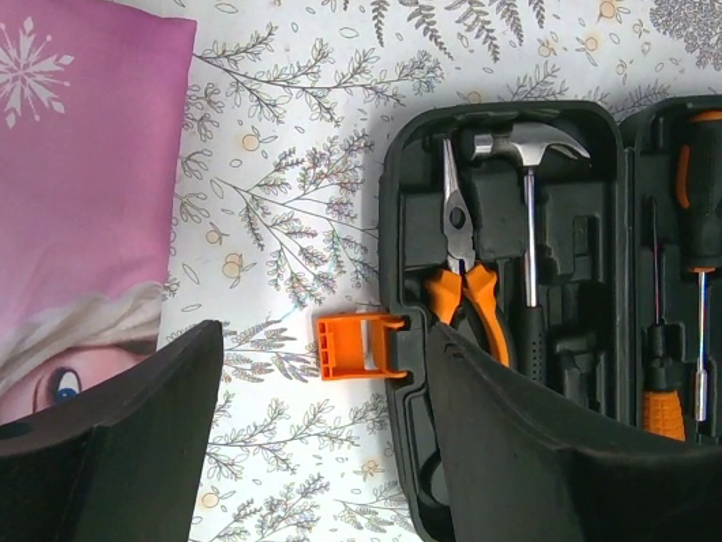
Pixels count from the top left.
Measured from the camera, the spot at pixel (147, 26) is 9.0 inches away.
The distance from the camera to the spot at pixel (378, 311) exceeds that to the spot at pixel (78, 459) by 9.7 inches.
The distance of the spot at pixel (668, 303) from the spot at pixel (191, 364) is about 12.8 inches.
